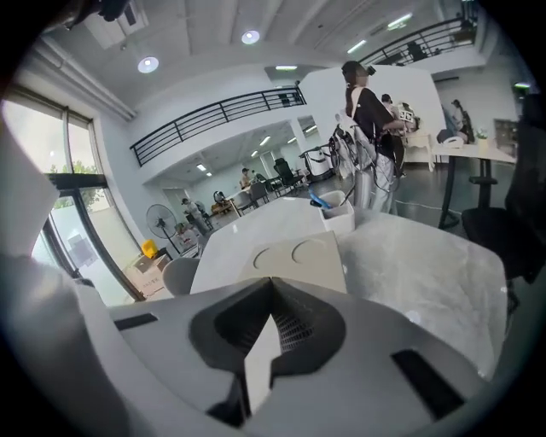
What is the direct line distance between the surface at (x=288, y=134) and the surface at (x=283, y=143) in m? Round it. 0.5 m
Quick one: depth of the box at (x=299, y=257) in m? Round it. 0.3 m
